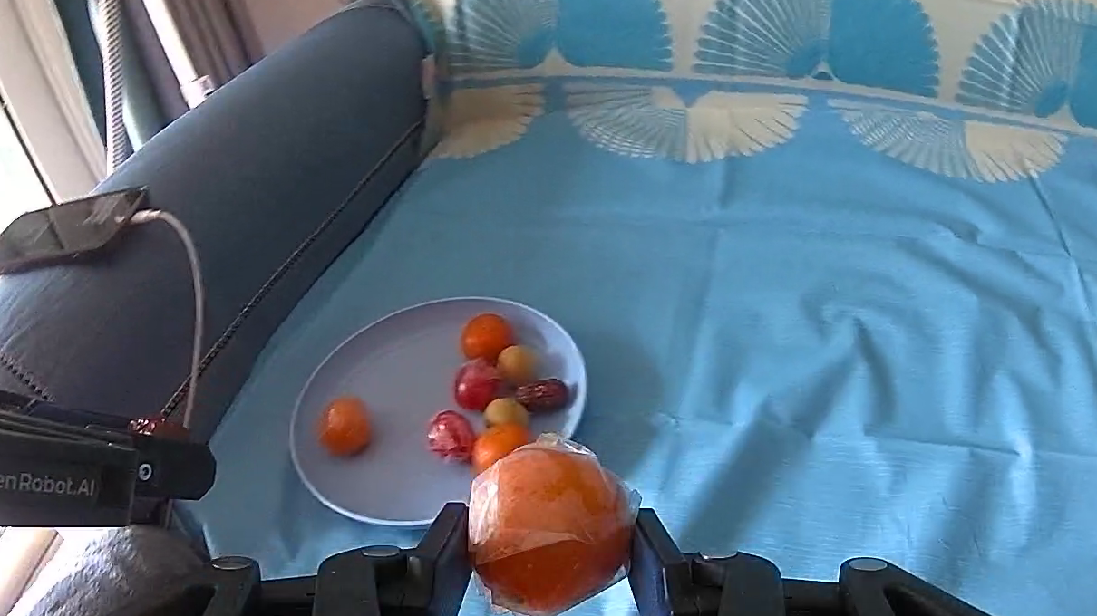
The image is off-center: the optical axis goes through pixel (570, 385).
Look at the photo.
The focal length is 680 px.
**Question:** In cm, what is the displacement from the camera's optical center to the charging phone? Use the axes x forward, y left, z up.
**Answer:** (42.0, 38.3, 10.2)

